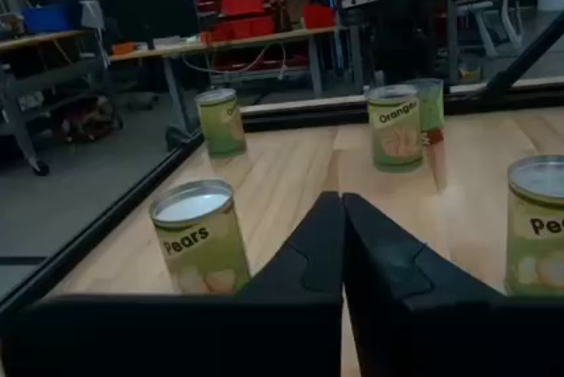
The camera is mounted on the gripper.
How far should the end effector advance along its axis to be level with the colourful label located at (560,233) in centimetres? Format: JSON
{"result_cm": 14.2}
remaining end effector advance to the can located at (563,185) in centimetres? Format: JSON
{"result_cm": 15.8}
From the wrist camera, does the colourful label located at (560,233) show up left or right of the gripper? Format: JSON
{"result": "right"}
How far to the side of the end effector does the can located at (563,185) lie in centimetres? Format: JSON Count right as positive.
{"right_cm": 15.7}
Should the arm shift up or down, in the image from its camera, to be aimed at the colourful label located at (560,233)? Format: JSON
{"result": "down"}
